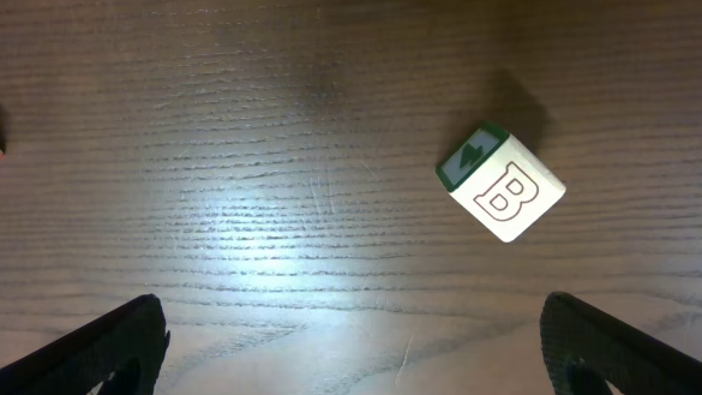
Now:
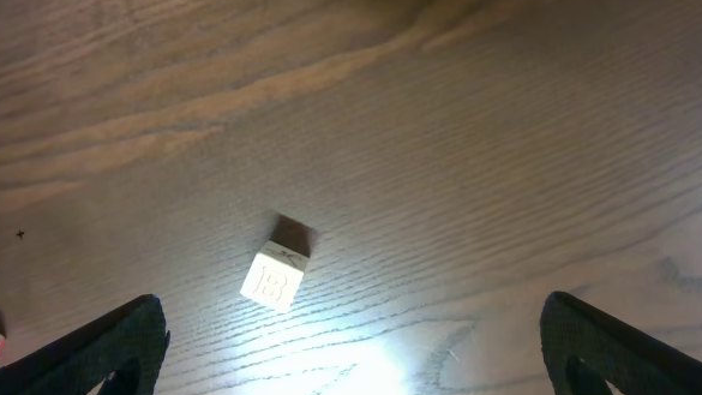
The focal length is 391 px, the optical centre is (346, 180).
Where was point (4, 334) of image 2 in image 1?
[2, 148]
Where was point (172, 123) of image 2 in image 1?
out of view
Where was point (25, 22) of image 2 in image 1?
out of view
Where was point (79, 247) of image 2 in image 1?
[159, 38]
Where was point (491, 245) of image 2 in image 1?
out of view
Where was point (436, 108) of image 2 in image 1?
out of view
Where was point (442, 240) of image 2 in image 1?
out of view
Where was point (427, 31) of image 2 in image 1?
out of view
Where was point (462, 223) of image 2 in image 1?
out of view
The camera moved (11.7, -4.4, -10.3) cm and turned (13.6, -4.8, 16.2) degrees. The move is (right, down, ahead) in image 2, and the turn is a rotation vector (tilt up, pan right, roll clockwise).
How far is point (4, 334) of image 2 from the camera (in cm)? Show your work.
In image 1: (2, 148)
Lens distortion: small
Corrected for the turn = (2, 148) rotated by (-13.6, 4.8, -16.2) degrees = (62, 330)
Parallax in x = 62 - 4 = 58 px
Pixels from centre = 62 - 346 = -284 px
Depth = (focal length · move right - pixels from centre · move ahead) / parallax = (391 · 11.7 - (-284) · (-10.3)) / 58 = (4574.7 - 2925.2) / 58 = 1649.5 / 58 = 28.4 cm
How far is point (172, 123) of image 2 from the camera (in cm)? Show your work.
In image 1: out of view, so can't triangulate
Estimated depth ≈ 25.6 cm
